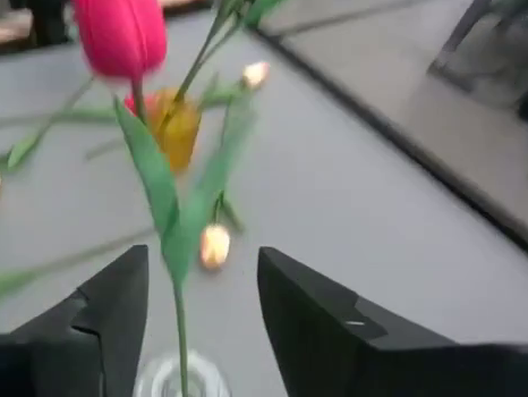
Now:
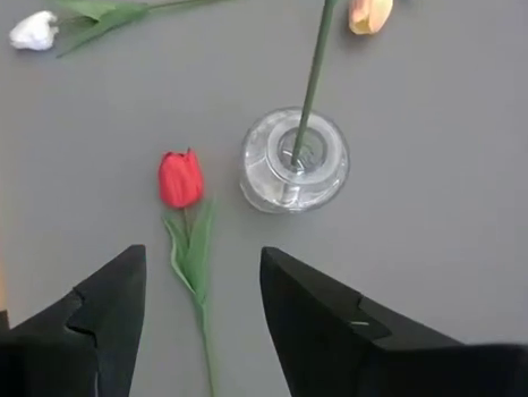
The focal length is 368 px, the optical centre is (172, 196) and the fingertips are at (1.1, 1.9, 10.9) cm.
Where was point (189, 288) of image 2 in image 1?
out of view
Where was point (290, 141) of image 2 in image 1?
[176, 383]
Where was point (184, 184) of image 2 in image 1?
out of view
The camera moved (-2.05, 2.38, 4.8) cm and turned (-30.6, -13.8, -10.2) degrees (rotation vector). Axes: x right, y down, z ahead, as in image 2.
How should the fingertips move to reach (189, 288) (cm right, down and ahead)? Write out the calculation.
Same point in image 1: out of view, so can't triangulate
Depth by eye ≈ 29.8 cm
Right of the camera = (x − centre x) × depth / focal length = (189 − 172) × 29.8 / 368 = 1.4 cm
Down from the camera = (y − centre y) × depth / focal length = (288 − 196) × 29.8 / 368 = 7.5 cm
Offset = (right, down, depth) − fingertips = (1.4, 7.5, 29.8) − (1.1, 1.9, 10.9) = (0.3, 5.6, 18.9) cm
Between the fingers? no
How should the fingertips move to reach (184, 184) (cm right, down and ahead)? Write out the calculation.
Same point in image 1: out of view, so can't triangulate
Depth by eye ≈ 29.3 cm
Right of the camera = (x − centre x) × depth / focal length = (184 − 172) × 29.3 / 368 = 1.0 cm
Down from the camera = (y − centre y) × depth / focal length = (184 − 196) × 29.3 / 368 = -1.0 cm
Offset = (right, down, depth) − fingertips = (1.0, -1.0, 29.3) − (1.1, 1.9, 10.9) = (-0.1, -2.9, 18.4) cm
Between the fingers? no
